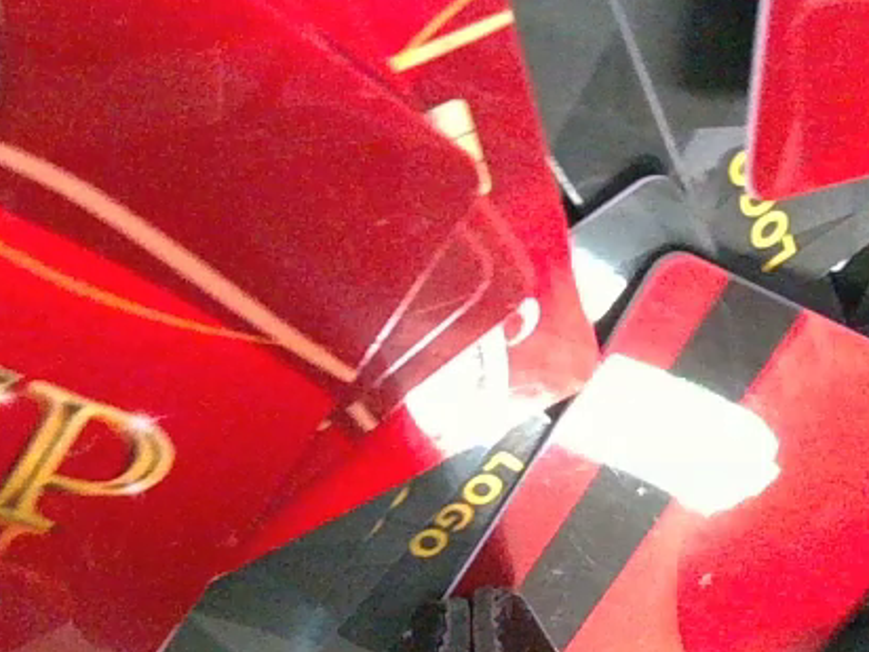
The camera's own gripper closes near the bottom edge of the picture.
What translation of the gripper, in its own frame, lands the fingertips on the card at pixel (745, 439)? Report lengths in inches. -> right by 1.2 inches / up by 0.9 inches / forward by 0.3 inches
